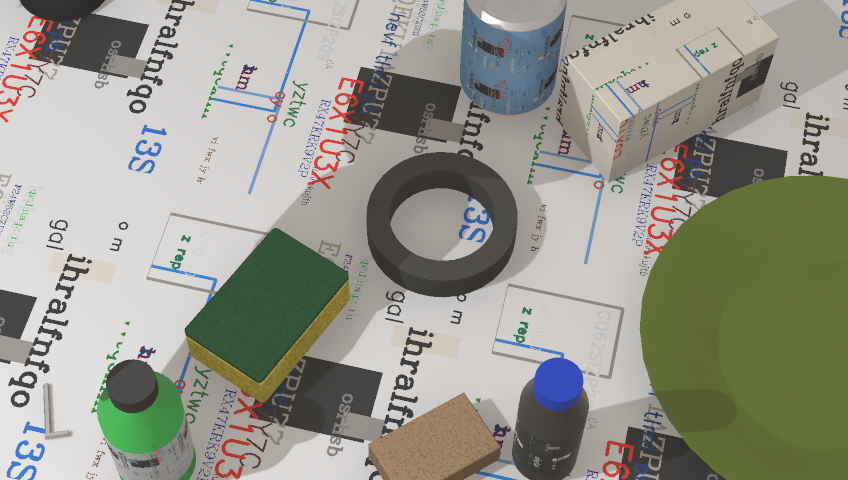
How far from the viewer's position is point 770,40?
45.67 inches

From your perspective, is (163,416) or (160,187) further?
(160,187)

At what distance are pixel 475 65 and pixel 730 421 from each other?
319mm

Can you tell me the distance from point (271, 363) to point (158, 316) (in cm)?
10.8

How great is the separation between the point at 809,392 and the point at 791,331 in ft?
0.156

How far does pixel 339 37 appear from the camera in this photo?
4.119 feet

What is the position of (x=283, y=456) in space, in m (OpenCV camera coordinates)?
(-0.094, 0.145, 1.073)

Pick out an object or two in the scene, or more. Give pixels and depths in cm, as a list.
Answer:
- box (663,80): 114.0 cm
- bottle (550,421): 99.2 cm

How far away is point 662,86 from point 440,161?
16.9cm

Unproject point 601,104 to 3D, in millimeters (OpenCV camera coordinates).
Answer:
(126, -96, 1135)

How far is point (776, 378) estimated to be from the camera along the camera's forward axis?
3.621 feet

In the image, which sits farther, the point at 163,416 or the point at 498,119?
the point at 498,119

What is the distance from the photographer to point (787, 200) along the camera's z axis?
3.812 feet

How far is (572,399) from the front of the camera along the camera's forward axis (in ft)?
3.197

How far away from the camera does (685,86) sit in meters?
1.138

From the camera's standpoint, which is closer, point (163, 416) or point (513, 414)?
point (163, 416)

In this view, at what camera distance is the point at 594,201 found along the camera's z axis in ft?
3.873

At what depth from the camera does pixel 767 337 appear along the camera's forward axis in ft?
3.675
